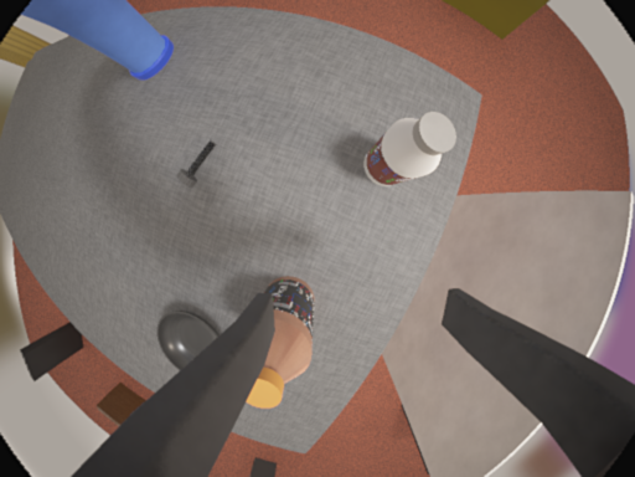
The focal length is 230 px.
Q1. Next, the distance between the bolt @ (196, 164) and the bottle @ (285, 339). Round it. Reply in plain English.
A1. Measured in 3D, the distance from the bolt @ (196, 164) to the bottle @ (285, 339) is 9 inches.

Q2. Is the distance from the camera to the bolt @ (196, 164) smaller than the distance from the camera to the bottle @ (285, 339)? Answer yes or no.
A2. No.

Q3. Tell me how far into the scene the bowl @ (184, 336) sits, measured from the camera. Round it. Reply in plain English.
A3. The camera's distance to the bowl @ (184, 336) comes out to 12 inches.

